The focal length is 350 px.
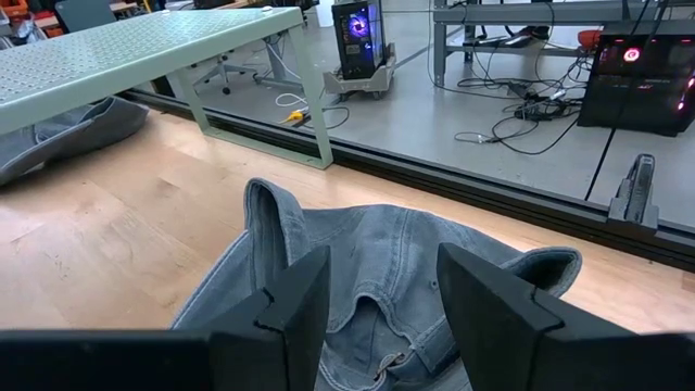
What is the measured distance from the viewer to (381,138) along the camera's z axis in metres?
2.245

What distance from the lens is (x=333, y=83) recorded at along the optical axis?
282.1 cm

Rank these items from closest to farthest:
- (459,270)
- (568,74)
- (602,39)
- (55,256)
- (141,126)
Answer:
(459,270), (55,256), (141,126), (602,39), (568,74)

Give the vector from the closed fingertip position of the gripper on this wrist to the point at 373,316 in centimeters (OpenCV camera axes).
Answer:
(0.3, 4.8, 8.7)

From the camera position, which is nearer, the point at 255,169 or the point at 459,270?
the point at 459,270

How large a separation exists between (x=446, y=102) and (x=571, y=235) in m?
2.463

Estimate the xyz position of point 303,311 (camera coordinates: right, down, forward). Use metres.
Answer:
(-0.009, 0.022, 0.069)

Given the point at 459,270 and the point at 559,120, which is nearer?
the point at 459,270

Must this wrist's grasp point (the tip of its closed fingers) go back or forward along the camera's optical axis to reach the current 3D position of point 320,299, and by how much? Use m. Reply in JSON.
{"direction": "back", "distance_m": 0.024}

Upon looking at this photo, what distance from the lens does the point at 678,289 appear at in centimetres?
20.3

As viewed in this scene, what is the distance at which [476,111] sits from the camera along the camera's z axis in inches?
93.14

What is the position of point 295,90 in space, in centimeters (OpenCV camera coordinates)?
(-48.3, -97.5, 318.4)

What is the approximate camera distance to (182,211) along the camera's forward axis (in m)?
0.347

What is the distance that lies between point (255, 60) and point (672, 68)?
3508 mm

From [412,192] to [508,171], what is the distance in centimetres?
164.3

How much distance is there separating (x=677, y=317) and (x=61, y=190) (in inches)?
22.67

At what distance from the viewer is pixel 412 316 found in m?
0.193

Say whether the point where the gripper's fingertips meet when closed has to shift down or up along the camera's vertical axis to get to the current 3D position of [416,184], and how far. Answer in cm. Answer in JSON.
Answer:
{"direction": "up", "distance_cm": 3.2}

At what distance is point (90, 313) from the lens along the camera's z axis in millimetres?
258

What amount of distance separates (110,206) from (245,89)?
10.917 ft

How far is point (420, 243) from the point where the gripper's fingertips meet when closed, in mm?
130

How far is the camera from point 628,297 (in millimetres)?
205

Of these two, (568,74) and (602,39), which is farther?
(568,74)

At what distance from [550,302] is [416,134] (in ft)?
7.355

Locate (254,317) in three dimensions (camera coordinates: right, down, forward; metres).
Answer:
(-0.016, 0.021, 0.061)

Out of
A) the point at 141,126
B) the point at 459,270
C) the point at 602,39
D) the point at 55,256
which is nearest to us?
the point at 459,270

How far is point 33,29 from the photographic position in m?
1.770
